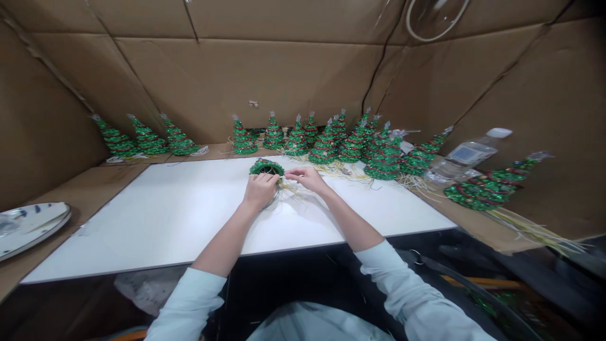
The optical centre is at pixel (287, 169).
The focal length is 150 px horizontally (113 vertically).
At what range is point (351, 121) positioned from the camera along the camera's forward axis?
0.757 m

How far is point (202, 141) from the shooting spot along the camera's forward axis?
2.290 feet

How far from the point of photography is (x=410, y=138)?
0.589m

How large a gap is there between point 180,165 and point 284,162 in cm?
39.3

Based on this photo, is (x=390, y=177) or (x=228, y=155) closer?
(x=390, y=177)

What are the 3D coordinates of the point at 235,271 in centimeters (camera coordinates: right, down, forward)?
(-12.5, 32.7, 36.2)

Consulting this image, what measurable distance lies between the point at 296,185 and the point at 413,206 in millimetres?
317

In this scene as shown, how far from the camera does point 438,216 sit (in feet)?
1.192

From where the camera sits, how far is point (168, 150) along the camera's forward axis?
2.085ft

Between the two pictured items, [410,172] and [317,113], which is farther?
[317,113]

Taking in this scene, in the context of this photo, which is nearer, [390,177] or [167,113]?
[390,177]

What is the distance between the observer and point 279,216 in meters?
0.356

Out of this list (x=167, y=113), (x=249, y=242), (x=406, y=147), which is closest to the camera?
(x=249, y=242)

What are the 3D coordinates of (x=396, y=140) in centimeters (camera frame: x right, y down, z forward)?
(30.5, -11.0, 41.6)

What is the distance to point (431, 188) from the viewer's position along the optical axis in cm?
44.6

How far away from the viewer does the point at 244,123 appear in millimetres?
664

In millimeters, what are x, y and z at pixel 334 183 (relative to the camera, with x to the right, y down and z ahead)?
(145, 56, 464)

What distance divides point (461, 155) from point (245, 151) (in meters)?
0.689

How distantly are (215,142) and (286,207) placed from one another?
55.9 centimetres

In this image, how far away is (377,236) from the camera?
274mm

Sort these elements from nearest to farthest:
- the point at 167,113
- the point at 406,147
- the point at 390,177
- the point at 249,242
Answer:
1. the point at 249,242
2. the point at 390,177
3. the point at 167,113
4. the point at 406,147

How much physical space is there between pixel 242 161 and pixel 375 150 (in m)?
0.500

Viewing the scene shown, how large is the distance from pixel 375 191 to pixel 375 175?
86 millimetres
